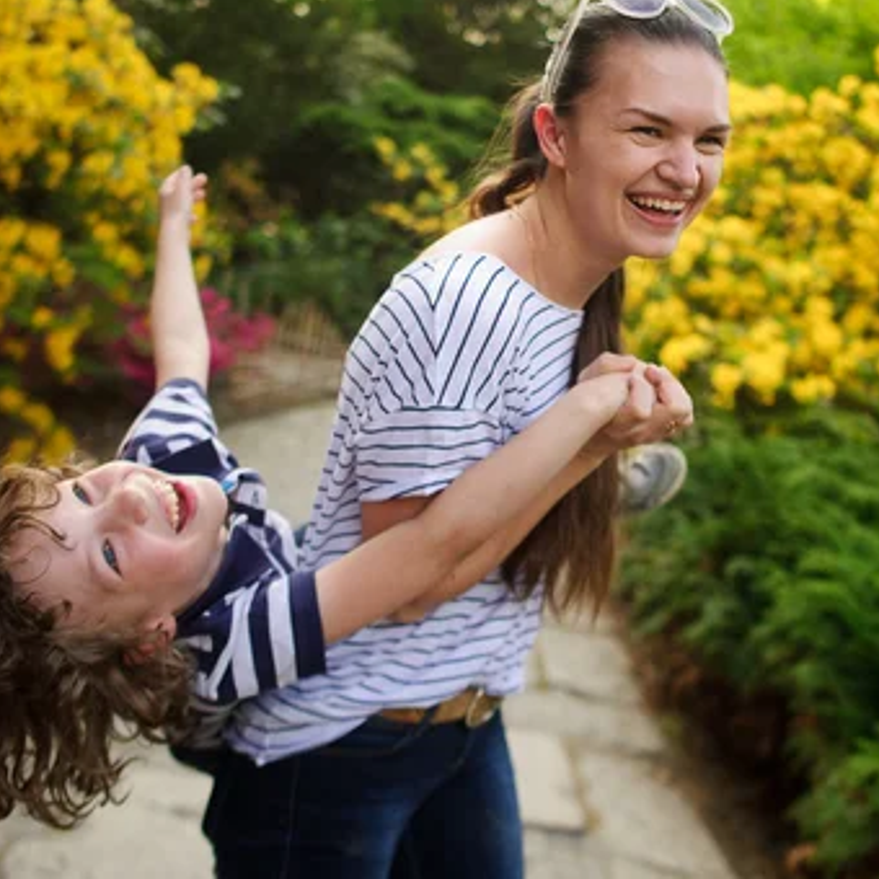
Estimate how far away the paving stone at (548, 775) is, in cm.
342.0
